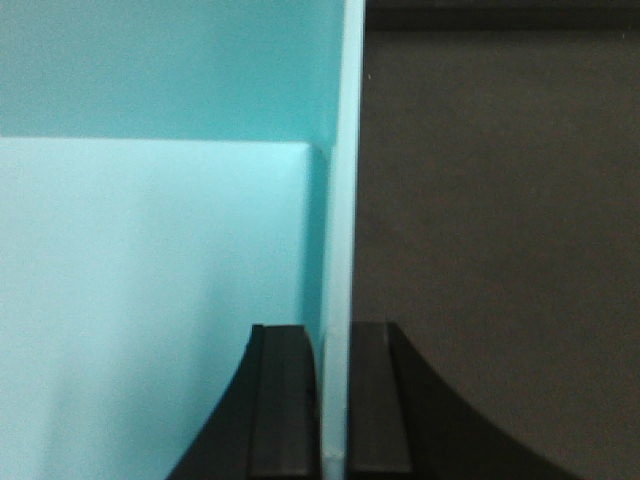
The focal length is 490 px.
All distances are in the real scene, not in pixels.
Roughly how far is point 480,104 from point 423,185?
171 millimetres

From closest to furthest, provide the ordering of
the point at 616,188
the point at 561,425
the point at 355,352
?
the point at 355,352, the point at 561,425, the point at 616,188

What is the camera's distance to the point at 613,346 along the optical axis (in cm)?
48.6

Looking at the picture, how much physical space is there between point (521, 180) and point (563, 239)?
9.0 centimetres

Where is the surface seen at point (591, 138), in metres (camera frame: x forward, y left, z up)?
(0.645, -0.351, 0.110)

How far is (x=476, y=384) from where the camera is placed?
468mm

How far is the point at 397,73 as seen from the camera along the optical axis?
732 millimetres

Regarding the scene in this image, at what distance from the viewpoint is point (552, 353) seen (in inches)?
19.05

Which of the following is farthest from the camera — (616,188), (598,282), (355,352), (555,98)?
(555,98)

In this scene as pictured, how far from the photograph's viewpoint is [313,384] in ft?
0.313

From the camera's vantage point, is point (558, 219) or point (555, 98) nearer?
point (558, 219)

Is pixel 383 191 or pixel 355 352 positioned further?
pixel 383 191

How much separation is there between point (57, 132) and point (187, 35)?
0.076m

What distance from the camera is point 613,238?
55.7 cm

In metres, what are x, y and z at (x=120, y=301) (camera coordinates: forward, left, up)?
(0.200, 0.080, -0.031)

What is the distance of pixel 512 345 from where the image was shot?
19.28 inches

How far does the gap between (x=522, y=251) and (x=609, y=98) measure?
0.985 ft

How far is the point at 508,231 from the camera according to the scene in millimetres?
568

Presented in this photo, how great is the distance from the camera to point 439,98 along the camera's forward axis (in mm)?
698

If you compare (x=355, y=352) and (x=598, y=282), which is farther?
(x=598, y=282)

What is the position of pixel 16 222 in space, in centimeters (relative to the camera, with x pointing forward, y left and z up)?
(20.9, 12.7, 0.0)

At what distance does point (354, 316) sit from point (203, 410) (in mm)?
340
